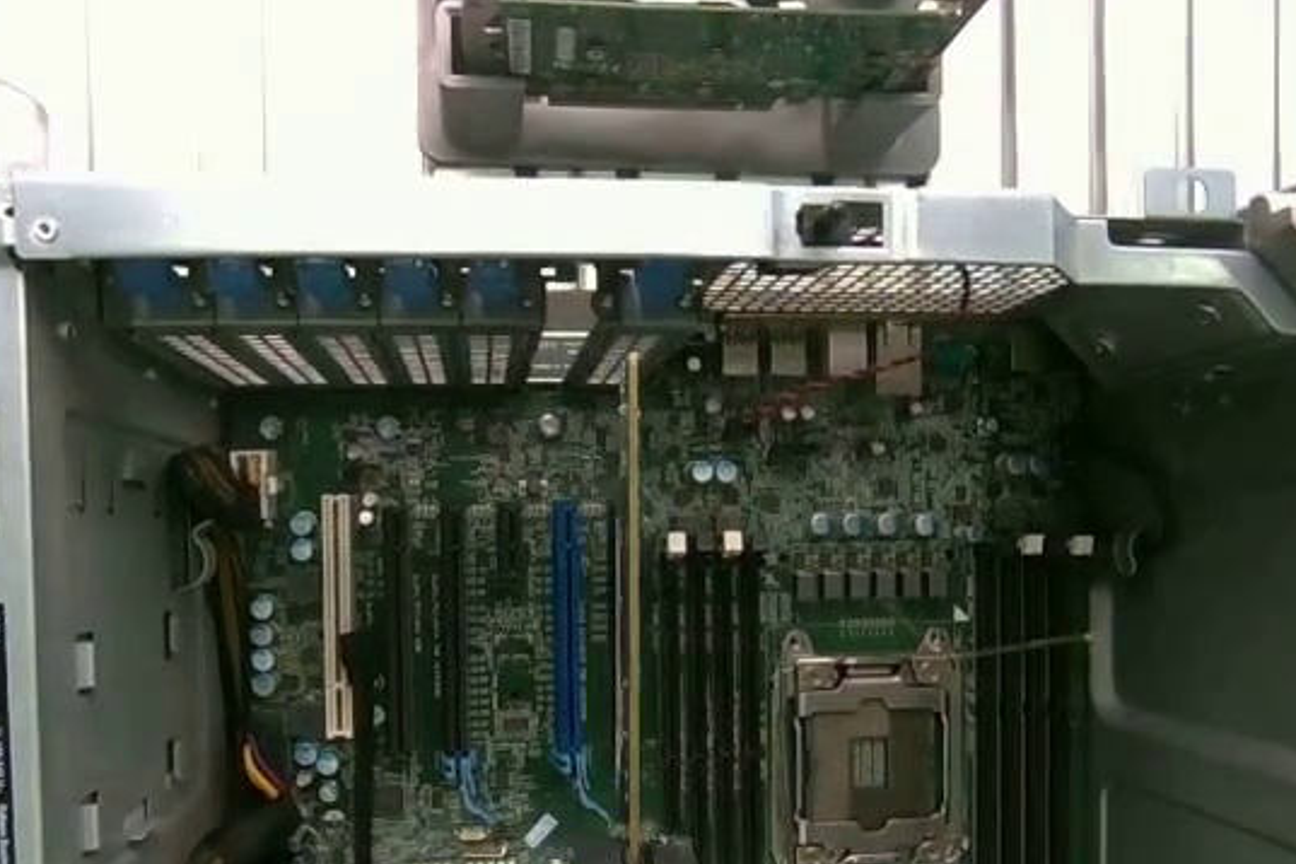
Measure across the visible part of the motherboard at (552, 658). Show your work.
Physical span: about 31.7 cm
Edges: (252, 658), (1084, 658)
Apparent span = 1084 - 252 = 832 px
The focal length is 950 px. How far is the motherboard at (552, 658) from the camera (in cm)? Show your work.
Distance = focal length * physical span / apparent span = 950 * 31.7 / 832 = 36.2 cm
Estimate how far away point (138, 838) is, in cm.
25.1
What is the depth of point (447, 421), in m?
0.35
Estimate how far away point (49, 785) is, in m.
0.20
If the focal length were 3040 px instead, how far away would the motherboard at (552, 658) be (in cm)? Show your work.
Distance = focal length * physical span / apparent span = 3040 * 31.7 / 832 = 115.8 cm
